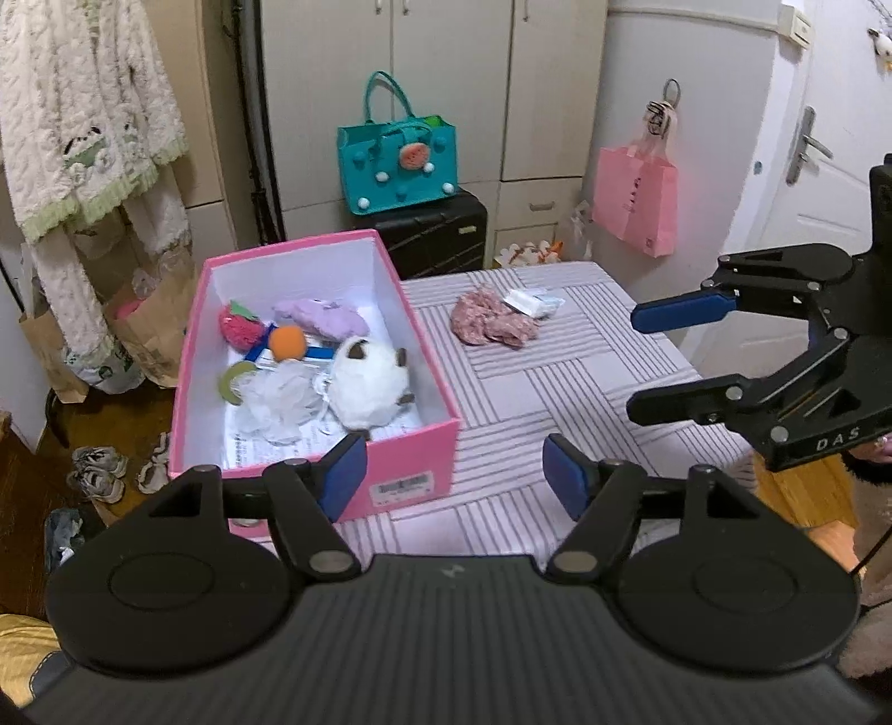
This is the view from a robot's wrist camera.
**With a single light equally far from each, which of the pink paper bag near x=636, y=187 or the pink floral cloth near x=481, y=318 would shade a bigger patch of the surface behind it?**
the pink paper bag

**If a crop mistakenly cut the pink paper bag near x=636, y=187 out of the photo, which half was kept, right or left?**
left

